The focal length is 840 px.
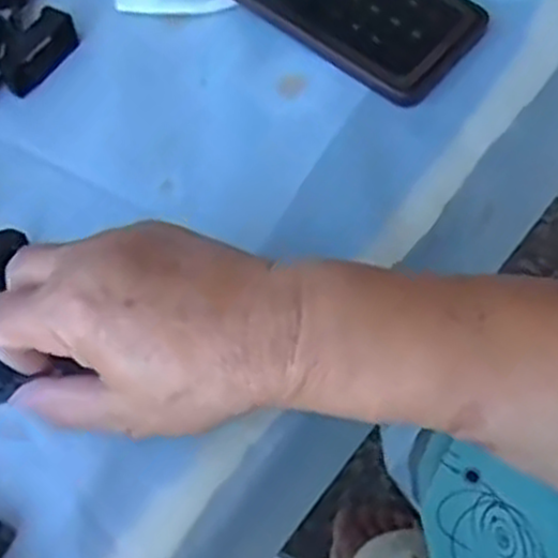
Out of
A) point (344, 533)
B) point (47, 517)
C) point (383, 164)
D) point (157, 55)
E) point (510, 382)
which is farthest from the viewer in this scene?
point (344, 533)

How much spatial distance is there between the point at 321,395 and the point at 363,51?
0.684 ft

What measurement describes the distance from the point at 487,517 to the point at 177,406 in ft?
0.578

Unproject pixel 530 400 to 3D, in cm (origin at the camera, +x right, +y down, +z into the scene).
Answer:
(8.6, 4.2, 28.8)

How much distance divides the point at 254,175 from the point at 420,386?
0.152 m

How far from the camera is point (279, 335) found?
288 millimetres

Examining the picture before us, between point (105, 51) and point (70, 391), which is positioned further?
point (105, 51)

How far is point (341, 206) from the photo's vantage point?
39.4cm

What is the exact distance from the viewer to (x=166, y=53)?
44.6cm

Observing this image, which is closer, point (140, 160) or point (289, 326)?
point (289, 326)

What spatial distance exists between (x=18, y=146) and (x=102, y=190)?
54mm

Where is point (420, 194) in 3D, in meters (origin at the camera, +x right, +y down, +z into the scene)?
(0.067, -0.040, 0.395)

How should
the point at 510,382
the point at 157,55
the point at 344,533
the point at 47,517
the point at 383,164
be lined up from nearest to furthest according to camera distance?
the point at 510,382, the point at 47,517, the point at 383,164, the point at 157,55, the point at 344,533

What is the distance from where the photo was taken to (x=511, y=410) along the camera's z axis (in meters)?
0.291

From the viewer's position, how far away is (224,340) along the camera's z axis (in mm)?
286

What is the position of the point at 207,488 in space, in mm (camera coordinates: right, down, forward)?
(-27, 80, 320)

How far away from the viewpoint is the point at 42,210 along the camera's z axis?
0.393 m

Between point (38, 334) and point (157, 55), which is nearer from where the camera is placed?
point (38, 334)

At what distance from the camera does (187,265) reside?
29.9 cm

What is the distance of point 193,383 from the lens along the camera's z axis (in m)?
0.287

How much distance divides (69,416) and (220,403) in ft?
0.208

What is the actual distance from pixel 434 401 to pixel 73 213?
0.195m

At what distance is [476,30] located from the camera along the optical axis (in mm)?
437
